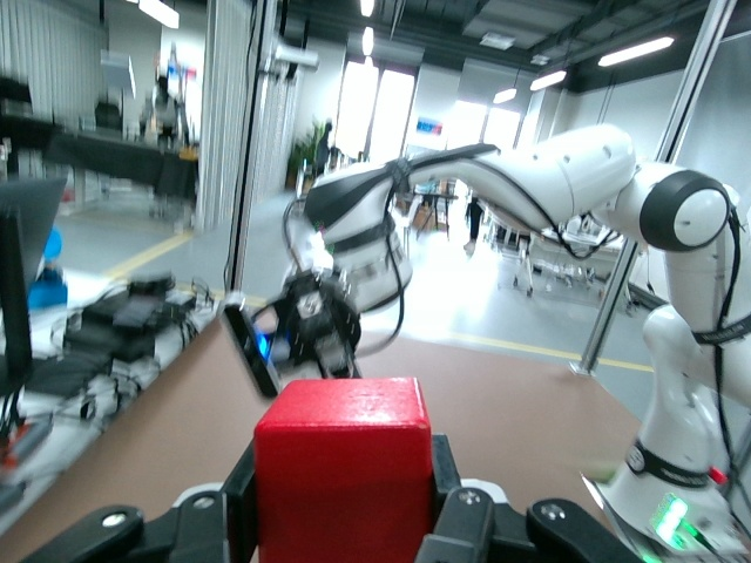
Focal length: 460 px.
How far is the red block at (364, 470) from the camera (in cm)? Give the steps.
Actual size ≈ 5.0 cm
Edge pixels: (256, 470), (431, 470)
Size in the image = 431 - 256 = 175 px
Depth = focal length * actual size / size in the image = 460 * 5.0 / 175 = 13.1 cm
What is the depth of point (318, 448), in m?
0.130
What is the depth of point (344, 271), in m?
0.515
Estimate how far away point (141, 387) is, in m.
0.943
